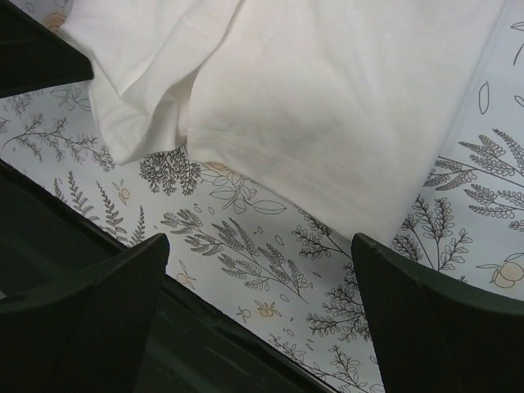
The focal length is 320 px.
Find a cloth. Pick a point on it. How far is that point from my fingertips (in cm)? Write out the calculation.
Where the fingertips would meet: pixel (259, 241), depth ~ 14.9 cm
Cloth: pixel (324, 100), depth ~ 16.3 cm
Ahead = object depth - fingertip depth = 16.3 - 14.9 = 1.4 cm
Right of the fingertips ~ 3.3 cm
Down from the fingertips ~ -7.0 cm
Straight-line distance = sqrt(ahead**2 + right**2 + down**2) = sqrt(1.4**2 + 3.3**2 + (-7.0)**2) = 7.9 cm
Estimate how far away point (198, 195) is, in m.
0.206
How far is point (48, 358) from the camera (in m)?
0.067
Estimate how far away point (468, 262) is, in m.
0.153
